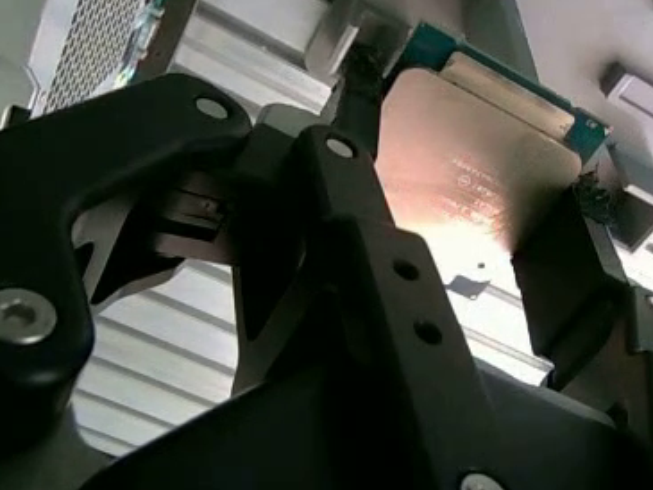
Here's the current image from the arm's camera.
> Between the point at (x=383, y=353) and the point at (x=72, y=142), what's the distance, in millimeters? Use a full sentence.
In the real scene, the point at (x=383, y=353) and the point at (x=72, y=142) are separated by 46 millimeters, point to point.
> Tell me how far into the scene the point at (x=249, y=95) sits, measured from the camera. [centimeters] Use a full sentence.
The distance between the lens and the point at (x=249, y=95) is 39.6 centimeters.
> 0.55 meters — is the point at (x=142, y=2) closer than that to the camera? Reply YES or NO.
YES
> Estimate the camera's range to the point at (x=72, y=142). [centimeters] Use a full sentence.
The point at (x=72, y=142) is at a depth of 8.9 centimeters.
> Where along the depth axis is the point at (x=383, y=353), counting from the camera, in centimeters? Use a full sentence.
Relative to the camera, the point at (x=383, y=353) sits at a depth of 7.3 centimeters.
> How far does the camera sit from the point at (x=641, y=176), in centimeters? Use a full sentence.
The distance between the lens and the point at (x=641, y=176) is 36.3 centimeters.
